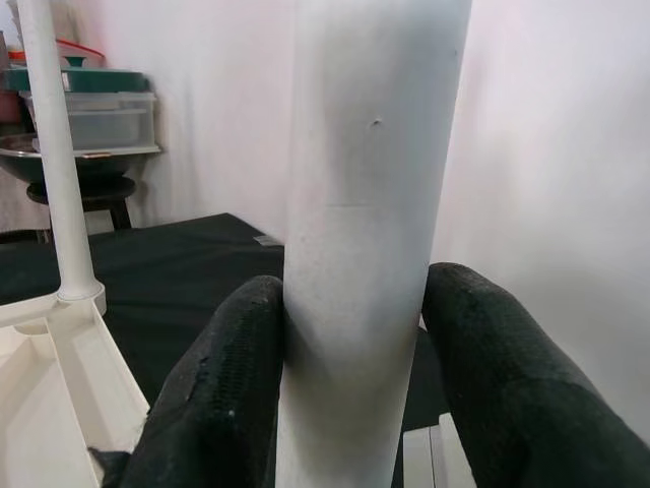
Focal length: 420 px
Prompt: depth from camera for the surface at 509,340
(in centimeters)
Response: 6.5

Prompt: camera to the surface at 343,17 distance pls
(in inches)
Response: 2.5

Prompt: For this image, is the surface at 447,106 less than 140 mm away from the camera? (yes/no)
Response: yes

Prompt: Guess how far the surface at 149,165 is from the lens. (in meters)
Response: 1.008

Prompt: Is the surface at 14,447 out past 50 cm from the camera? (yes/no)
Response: no

